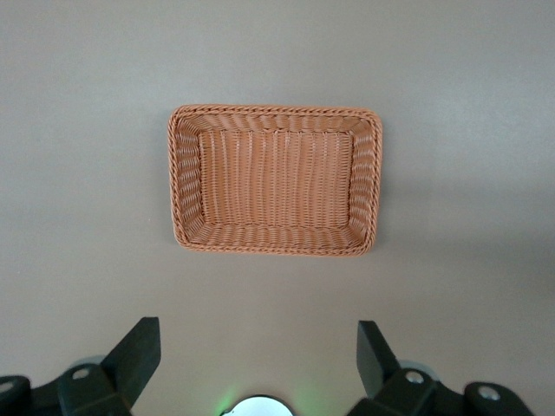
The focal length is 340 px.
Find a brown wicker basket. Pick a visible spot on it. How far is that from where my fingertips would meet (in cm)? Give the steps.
Where the fingertips would meet: at (259, 338), depth ≈ 16.4 cm
Brown wicker basket: at (269, 178), depth ≈ 60.8 cm
Forward = object depth - fingertip depth = 60.8 - 16.4 = 44.4 cm
Right of the fingertips ≈ -0.9 cm
Down from the fingertips ≈ -12.3 cm
Distance = √(forward² + right² + down²) = √(44.4² + (-0.9)² + (-12.3)²) = 46.1 cm
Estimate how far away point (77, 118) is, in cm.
60.1
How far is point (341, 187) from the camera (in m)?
0.607
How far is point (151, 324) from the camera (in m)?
0.141
